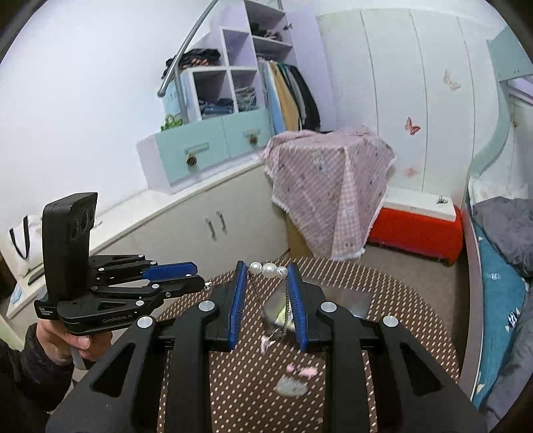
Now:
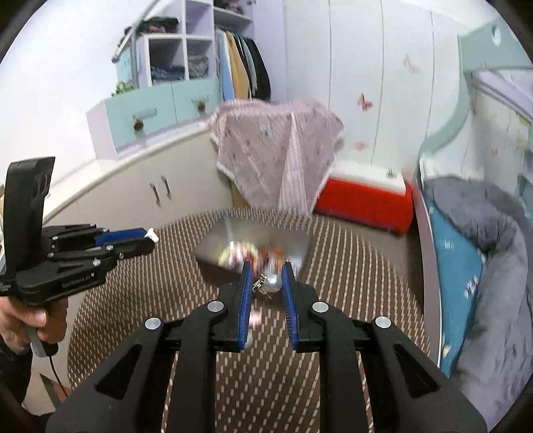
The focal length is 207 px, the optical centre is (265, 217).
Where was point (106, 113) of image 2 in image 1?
[158, 148]
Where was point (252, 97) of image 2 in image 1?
[302, 127]
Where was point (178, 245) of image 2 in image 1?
hidden
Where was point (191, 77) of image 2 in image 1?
[240, 110]
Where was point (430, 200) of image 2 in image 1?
[479, 226]
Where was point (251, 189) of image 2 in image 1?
[306, 222]
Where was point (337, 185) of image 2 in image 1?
[389, 215]
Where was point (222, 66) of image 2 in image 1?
[269, 97]
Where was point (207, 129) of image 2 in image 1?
[261, 162]
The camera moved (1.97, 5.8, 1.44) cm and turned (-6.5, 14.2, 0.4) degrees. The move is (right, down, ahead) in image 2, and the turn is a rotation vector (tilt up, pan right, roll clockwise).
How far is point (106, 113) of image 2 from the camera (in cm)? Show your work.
Same point in image 1: (158, 148)
Lens distortion: too large to triangulate
Depth: about 57.9 cm
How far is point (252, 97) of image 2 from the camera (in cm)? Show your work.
Same point in image 1: (302, 127)
Lens distortion: too large to triangulate
Depth: about 127.3 cm
